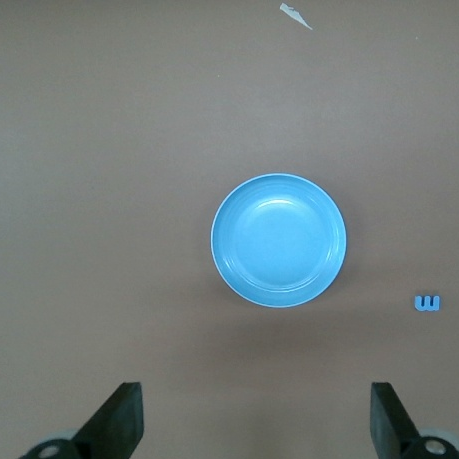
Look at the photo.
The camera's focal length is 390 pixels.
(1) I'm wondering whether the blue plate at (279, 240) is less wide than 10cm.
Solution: Nope.
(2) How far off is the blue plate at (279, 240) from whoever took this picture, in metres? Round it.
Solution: 0.58
